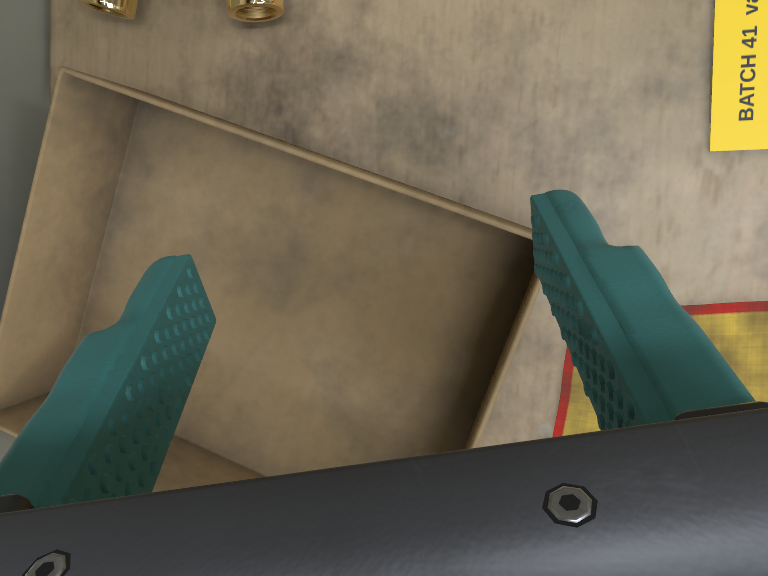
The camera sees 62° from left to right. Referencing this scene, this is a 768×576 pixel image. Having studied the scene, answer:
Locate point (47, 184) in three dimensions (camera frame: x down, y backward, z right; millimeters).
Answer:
(-55, -340, -179)

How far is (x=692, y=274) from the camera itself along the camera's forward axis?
1.089 ft

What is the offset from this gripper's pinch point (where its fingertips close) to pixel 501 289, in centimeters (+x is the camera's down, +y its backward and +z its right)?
(0.7, -19.9, 6.9)

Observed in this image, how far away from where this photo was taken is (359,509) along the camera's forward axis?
0.062 m

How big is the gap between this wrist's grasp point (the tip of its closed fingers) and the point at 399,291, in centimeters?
21.3

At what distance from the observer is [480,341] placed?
358 mm

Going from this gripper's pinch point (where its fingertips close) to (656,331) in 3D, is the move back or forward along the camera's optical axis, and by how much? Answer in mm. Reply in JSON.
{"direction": "back", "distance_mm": 58}

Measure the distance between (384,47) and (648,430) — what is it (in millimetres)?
326

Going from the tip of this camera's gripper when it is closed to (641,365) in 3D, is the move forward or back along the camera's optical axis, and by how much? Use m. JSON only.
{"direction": "back", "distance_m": 0.062}

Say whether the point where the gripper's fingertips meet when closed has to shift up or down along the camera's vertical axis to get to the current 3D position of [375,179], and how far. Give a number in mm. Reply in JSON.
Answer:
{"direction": "up", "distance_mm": 43}

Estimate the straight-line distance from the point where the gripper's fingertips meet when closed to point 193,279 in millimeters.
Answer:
40

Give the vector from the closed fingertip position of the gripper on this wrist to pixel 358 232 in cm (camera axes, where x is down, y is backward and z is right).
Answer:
(-2.5, -21.3, -1.0)

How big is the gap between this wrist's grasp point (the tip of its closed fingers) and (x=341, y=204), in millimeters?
219

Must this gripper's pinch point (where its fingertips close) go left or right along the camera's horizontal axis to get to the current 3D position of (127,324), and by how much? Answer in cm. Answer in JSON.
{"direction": "left", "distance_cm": 4.6}

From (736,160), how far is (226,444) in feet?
1.079

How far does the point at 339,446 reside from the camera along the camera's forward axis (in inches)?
15.11

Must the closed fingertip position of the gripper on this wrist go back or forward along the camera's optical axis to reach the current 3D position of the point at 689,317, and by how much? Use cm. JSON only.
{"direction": "back", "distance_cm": 5.5}

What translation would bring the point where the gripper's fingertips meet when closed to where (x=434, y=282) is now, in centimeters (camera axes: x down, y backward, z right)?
(0.3, -20.7, 3.3)

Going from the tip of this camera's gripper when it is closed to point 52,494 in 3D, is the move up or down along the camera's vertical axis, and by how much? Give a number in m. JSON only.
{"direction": "down", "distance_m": 0.036}
